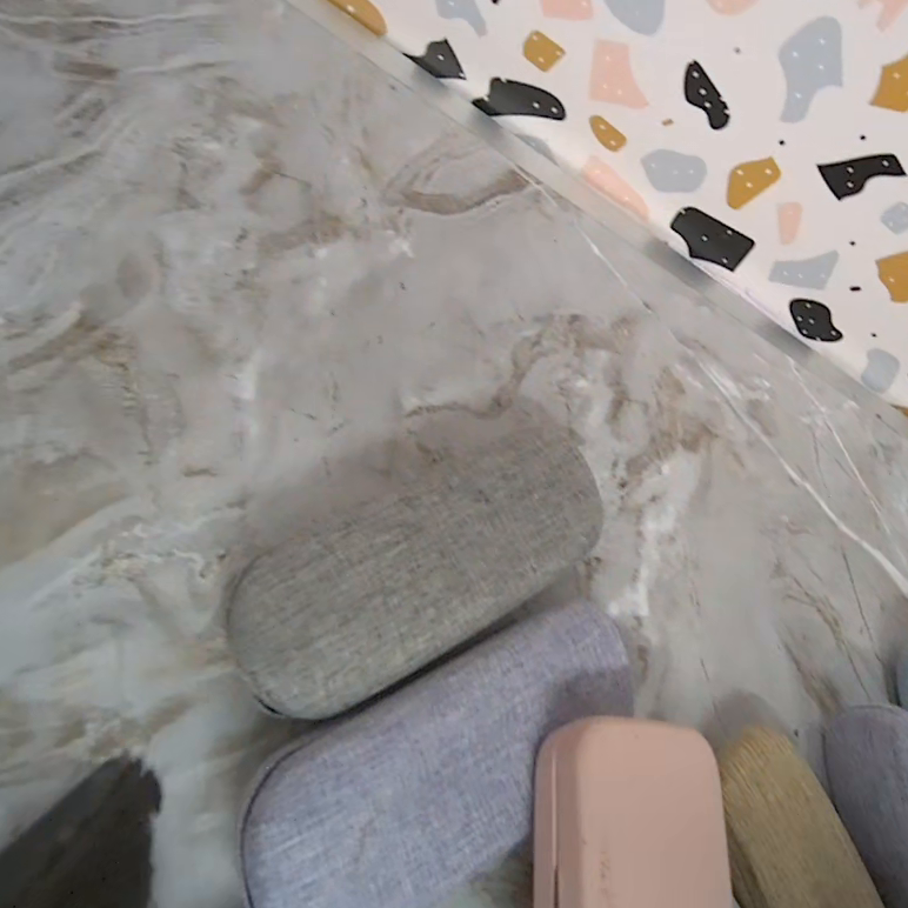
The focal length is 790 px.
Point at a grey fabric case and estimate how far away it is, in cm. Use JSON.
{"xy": [392, 802], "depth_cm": 24.8}
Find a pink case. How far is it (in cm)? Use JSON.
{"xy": [635, 886], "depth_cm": 25.5}
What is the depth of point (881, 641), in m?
0.453
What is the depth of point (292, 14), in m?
0.395
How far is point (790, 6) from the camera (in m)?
0.387
